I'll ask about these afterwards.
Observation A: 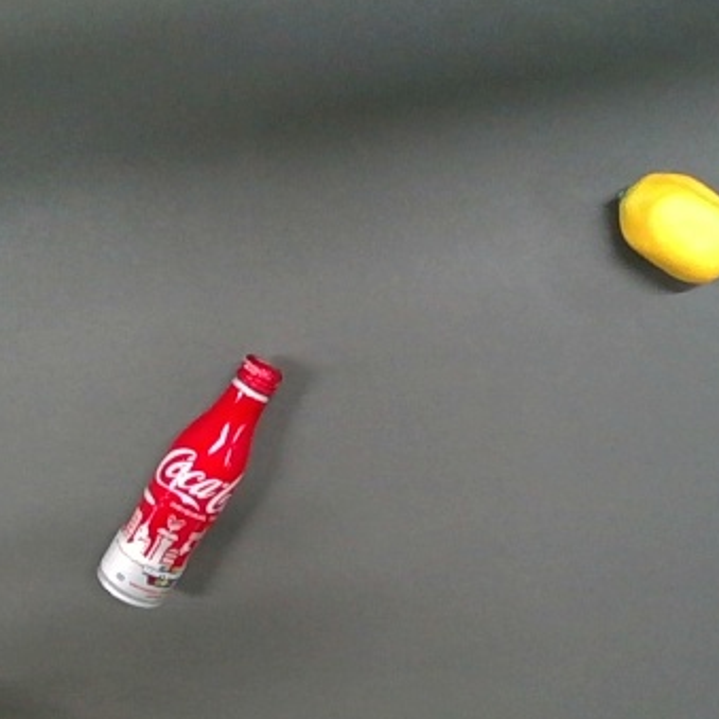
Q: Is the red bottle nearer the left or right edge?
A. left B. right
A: A
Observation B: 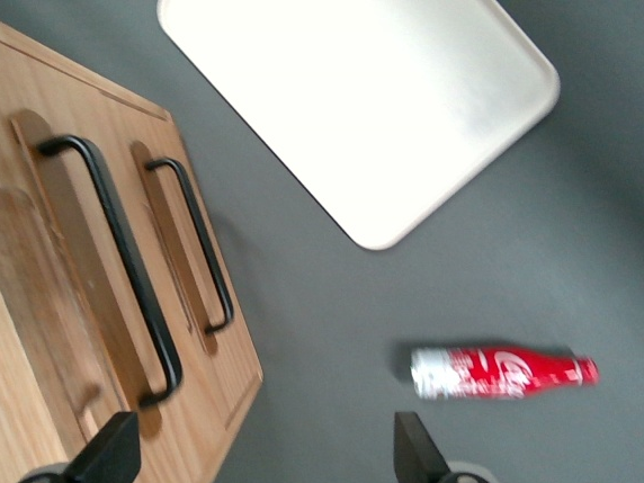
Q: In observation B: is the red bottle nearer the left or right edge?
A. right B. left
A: A
